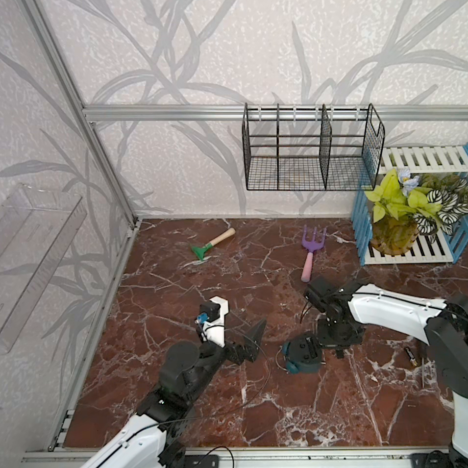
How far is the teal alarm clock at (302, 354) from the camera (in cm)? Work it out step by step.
Endpoints: (302, 335), (302, 373)
Real size ≈ 9.0 cm
Size in pixels = 373 − 335 = 38 px
Focal length ≈ 360 px
Distance = focal length × real size ÷ size in pixels = 360 × 9.0 ÷ 38 = 85.3 cm
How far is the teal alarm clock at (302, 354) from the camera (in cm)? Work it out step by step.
Endpoints: (282, 354), (323, 354)
Real size ≈ 10.0 cm
Size in pixels = 323 − 282 = 41 px
Distance = focal length × real size ÷ size in pixels = 360 × 10.0 ÷ 41 = 87.8 cm
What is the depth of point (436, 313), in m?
0.541
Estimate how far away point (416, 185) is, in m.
0.894
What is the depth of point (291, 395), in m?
0.860
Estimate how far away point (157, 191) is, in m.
1.191
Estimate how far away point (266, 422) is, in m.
0.823
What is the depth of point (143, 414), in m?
0.593
